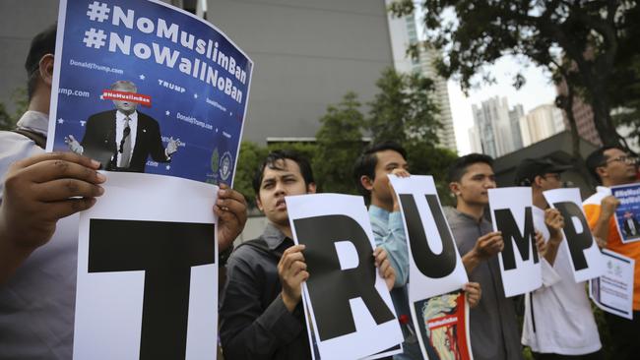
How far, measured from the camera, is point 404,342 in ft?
7.01

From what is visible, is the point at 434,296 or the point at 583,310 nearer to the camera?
the point at 434,296

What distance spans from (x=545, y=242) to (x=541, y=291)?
1.14 feet

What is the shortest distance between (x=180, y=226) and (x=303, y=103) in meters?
20.2

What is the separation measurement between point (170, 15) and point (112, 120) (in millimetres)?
311

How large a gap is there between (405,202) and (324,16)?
22.0 metres

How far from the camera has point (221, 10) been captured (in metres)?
19.6

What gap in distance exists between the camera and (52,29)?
1.11m

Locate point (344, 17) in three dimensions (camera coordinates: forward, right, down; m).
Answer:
(22.59, 1.30, -8.77)

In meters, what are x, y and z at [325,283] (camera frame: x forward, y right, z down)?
(1.56, 0.02, 0.39)

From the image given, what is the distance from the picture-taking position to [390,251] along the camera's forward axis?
6.75 ft

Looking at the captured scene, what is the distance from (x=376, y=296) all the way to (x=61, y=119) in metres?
1.25

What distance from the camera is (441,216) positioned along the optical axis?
2.19 metres

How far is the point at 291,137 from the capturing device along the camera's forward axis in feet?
66.9

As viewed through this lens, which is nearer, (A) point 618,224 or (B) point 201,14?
(B) point 201,14

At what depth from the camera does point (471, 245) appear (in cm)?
262

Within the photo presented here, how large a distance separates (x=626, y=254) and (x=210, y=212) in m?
3.51

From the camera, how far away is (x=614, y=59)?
907cm

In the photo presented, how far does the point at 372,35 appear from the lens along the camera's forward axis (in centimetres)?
2292

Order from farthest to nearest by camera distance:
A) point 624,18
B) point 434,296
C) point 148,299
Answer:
point 624,18
point 434,296
point 148,299

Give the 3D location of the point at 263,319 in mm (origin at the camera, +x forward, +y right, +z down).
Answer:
(1532, -207, 509)

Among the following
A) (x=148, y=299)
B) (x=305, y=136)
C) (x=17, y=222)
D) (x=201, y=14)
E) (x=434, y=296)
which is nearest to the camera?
(x=17, y=222)

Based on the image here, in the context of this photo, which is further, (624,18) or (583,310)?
(624,18)
